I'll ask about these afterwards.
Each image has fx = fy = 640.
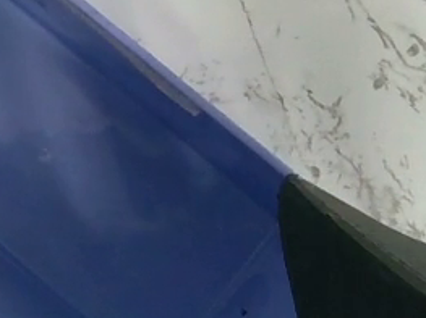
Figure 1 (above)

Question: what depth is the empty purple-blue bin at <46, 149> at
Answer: approx. 21.6 cm

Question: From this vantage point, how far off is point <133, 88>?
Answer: approx. 21.0 cm

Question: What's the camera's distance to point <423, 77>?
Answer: approx. 23.3 cm

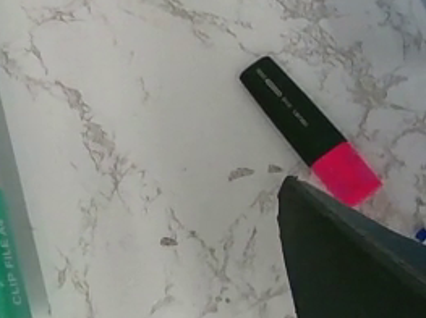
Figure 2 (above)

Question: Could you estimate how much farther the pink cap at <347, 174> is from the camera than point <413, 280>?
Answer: approx. 28.9 cm

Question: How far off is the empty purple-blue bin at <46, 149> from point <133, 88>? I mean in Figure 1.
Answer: approx. 3.8 cm

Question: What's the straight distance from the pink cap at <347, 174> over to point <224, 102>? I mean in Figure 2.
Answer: approx. 8.9 cm

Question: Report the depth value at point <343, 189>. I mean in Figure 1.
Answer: approx. 22.9 cm

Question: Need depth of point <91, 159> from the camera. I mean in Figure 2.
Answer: approx. 41.9 cm

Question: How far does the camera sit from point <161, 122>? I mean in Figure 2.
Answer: approx. 41.9 cm

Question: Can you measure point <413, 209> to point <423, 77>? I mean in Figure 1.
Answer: approx. 4.5 cm

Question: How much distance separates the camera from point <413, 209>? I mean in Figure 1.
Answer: approx. 23.1 cm

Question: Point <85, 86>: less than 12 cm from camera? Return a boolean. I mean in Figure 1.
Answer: false

